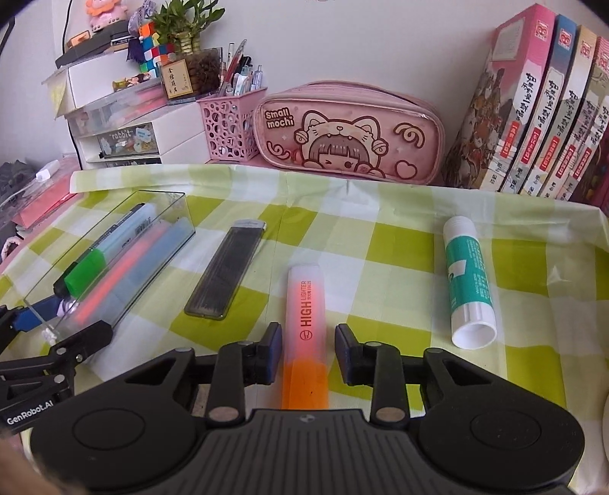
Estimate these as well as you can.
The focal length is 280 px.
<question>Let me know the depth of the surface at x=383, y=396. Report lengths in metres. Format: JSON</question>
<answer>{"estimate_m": 0.064}</answer>
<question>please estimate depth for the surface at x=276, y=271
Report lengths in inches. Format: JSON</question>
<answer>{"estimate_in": 8.5}</answer>
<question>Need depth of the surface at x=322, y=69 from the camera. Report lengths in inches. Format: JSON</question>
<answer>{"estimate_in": 12.6}</answer>
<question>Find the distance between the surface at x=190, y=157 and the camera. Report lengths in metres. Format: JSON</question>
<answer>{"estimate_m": 0.361}</answer>
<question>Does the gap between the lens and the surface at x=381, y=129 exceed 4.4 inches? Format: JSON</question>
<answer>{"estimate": true}</answer>
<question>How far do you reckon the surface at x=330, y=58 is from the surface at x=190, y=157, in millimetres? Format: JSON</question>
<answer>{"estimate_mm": 239}</answer>
